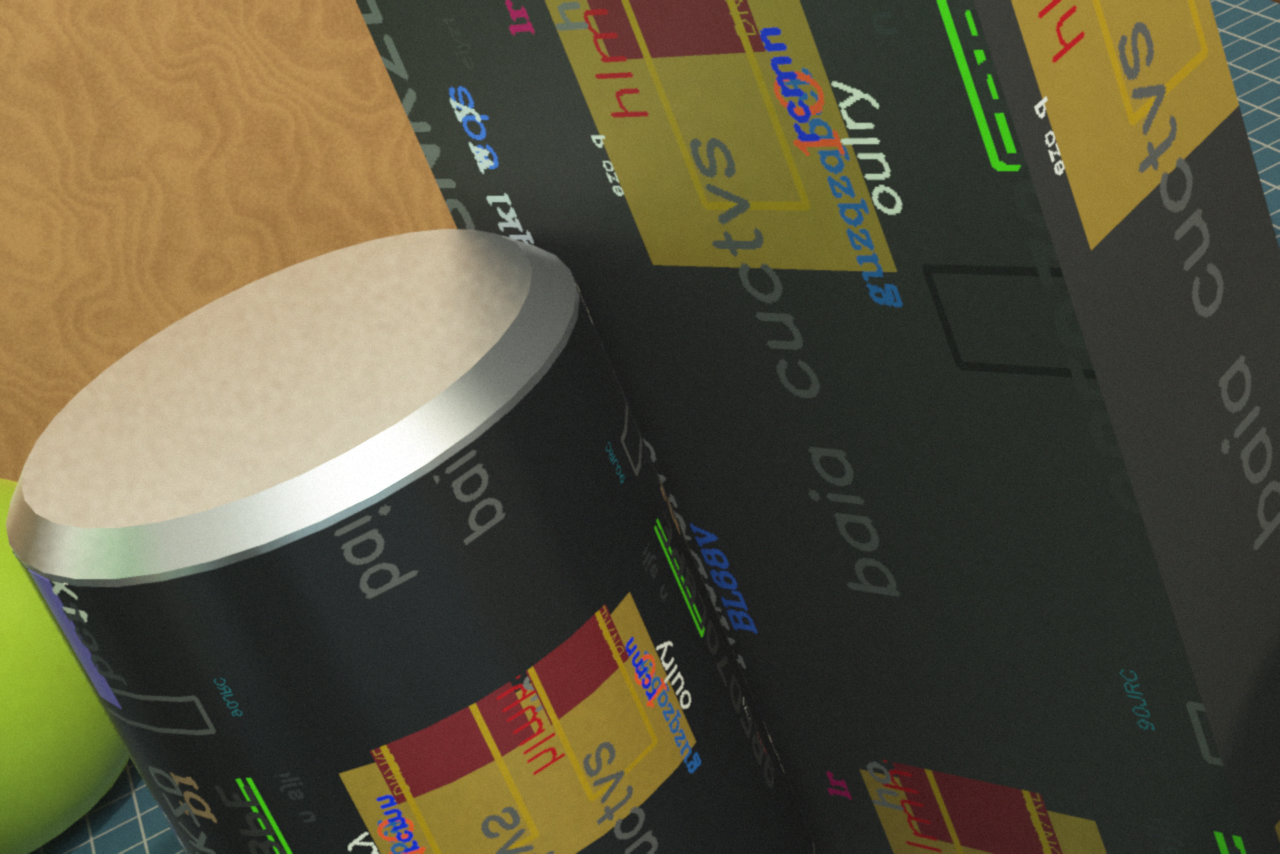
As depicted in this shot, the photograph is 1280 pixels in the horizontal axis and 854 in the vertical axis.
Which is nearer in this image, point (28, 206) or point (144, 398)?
point (144, 398)

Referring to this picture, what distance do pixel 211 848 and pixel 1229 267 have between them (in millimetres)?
136

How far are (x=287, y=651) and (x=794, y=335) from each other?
70 mm

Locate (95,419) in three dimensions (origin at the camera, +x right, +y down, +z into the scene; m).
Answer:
(-0.067, -0.001, 0.298)

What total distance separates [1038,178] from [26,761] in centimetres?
23.0

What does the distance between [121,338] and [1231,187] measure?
0.68 metres

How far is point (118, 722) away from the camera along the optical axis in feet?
0.94

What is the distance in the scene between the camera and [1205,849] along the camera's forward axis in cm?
29.2

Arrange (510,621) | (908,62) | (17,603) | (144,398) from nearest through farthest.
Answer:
(908,62)
(510,621)
(144,398)
(17,603)

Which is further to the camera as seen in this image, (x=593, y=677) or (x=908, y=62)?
(x=593, y=677)

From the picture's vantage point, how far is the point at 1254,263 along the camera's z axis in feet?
0.91

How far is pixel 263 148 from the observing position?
0.90 metres

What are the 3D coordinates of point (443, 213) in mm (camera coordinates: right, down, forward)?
(-75, -81, 925)

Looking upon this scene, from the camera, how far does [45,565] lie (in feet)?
0.90

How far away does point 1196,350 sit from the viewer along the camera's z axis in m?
0.27

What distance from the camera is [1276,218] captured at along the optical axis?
475 millimetres

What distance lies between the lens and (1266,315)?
0.28 m

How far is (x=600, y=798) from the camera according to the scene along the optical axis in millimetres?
283

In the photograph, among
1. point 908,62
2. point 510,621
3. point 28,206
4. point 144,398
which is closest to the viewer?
point 908,62

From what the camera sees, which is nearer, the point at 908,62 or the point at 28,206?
the point at 908,62

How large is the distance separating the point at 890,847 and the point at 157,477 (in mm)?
120

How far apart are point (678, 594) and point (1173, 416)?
6.4 centimetres

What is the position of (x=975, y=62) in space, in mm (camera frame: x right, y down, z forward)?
(34, -36, 244)
